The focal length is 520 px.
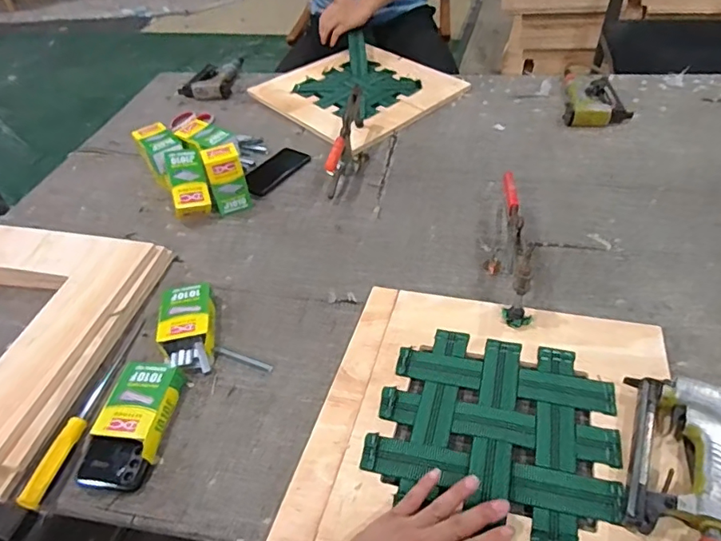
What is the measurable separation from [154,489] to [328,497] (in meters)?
0.217

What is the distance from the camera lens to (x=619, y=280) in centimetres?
79.2

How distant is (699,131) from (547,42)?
45.53 inches

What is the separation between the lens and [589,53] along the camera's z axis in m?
1.945

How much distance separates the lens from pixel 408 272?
85.3cm

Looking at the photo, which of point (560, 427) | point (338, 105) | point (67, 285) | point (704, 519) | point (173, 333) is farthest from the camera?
point (338, 105)

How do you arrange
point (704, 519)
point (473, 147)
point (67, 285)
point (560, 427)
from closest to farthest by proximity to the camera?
point (704, 519) < point (560, 427) < point (67, 285) < point (473, 147)

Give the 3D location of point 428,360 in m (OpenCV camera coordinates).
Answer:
(0.094, 0.124, 0.712)

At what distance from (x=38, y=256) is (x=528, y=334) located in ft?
2.666

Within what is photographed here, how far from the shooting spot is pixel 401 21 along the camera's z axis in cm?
164.1

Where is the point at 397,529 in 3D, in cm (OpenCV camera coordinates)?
(3.8, 26.3, 52.3)

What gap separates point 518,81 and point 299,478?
1.124 meters

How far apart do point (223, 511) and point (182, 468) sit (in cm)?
8.3

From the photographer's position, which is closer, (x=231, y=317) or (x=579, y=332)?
(x=579, y=332)

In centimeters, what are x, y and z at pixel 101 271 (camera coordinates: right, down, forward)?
(-41.9, 0.1, 84.8)

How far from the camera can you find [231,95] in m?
1.385

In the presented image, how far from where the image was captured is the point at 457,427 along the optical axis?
0.632 m

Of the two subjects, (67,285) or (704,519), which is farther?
(67,285)

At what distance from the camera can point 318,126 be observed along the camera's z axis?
4.036 feet

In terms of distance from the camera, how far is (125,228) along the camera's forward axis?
3.343 feet

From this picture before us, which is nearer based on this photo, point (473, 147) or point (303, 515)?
point (303, 515)

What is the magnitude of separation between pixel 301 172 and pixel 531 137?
504 millimetres

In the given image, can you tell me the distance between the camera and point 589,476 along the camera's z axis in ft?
1.901
